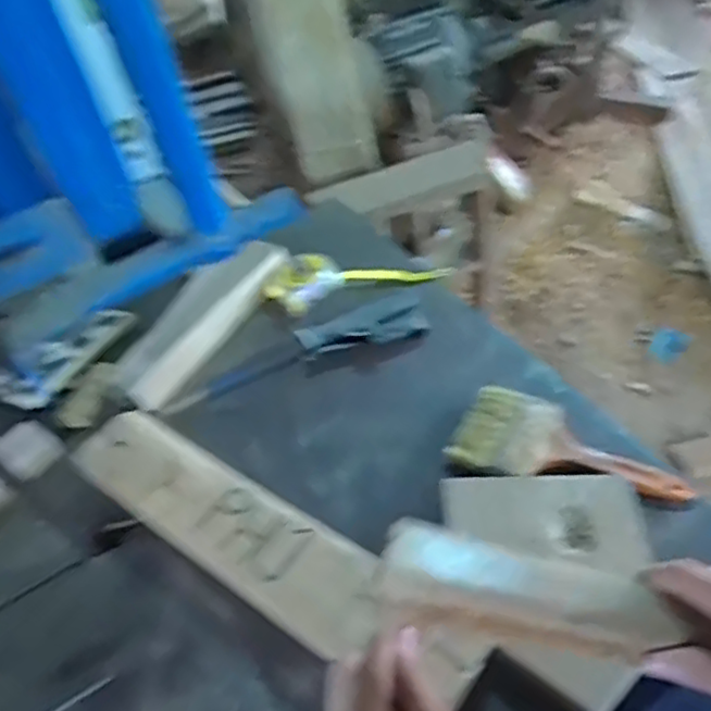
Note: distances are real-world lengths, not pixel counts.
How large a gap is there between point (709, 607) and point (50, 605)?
0.499 metres

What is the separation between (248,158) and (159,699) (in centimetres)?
221.0

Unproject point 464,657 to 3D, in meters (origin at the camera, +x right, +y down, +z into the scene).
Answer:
(0.073, 0.201, 0.482)

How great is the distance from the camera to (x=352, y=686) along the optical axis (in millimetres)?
449

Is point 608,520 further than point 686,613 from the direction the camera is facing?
Yes

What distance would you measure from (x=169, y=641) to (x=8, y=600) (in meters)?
0.165

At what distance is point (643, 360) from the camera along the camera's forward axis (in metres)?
1.682

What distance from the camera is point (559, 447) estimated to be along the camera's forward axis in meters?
0.610

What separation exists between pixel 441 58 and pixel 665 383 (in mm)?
892

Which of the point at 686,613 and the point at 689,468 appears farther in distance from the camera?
the point at 689,468

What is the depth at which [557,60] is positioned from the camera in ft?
7.025

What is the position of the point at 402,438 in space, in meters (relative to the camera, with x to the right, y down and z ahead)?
(0.042, 0.075, 0.647)

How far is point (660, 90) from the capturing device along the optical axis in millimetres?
2289

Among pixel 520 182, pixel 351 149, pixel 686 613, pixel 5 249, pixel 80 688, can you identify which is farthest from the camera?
pixel 520 182

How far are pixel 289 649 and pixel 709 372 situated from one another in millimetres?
1399

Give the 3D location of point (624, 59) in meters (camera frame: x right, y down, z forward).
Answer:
(0.836, -0.921, 2.243)

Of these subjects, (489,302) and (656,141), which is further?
(656,141)

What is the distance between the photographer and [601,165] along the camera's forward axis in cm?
211.1

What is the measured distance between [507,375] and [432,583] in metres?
0.297

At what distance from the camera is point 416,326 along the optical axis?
2.421ft

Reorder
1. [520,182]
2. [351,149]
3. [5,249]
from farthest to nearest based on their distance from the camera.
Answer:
[520,182]
[351,149]
[5,249]

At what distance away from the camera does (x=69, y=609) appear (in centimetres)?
59.3

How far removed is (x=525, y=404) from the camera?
649 mm
